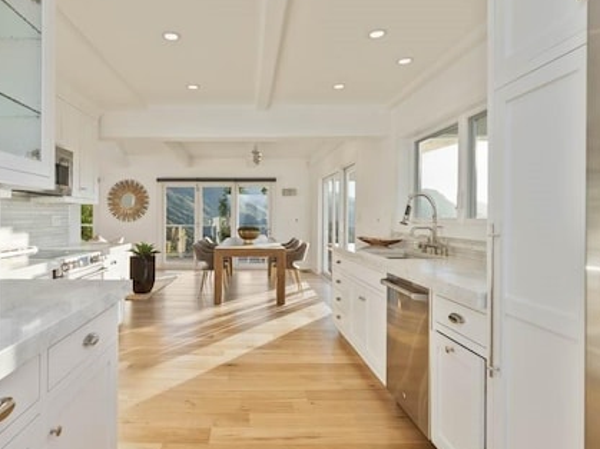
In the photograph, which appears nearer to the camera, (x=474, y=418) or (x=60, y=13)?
(x=474, y=418)

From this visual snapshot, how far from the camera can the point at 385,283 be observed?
2.52m

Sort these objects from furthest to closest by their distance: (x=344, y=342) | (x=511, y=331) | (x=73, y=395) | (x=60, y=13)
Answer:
(x=344, y=342) → (x=60, y=13) → (x=511, y=331) → (x=73, y=395)

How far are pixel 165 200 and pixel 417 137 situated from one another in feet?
20.2

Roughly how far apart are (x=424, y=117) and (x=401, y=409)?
2.50 metres

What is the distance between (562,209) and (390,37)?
2054 mm

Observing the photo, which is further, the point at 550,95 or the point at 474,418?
the point at 474,418

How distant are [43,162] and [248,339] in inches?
103

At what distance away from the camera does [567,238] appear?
1.23 metres

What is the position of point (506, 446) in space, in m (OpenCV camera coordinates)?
(0.71, 0.79, 1.53)

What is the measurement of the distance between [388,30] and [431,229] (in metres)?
1.53

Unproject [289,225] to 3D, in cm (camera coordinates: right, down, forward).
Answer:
(-30, 1, 903)

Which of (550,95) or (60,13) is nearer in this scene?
(550,95)

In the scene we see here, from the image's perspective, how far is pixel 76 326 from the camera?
1.15 metres

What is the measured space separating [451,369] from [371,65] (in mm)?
2469

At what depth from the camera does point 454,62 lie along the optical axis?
3213mm

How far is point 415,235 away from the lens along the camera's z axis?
3.78m

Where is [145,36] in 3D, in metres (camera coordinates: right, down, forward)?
(-1.11, -1.35, 2.62)

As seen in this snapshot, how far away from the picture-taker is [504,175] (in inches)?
58.8

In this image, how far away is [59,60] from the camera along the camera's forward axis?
115 inches

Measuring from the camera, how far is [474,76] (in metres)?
2.97

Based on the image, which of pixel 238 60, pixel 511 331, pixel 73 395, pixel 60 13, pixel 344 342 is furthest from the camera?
pixel 344 342

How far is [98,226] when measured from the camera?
27.1ft
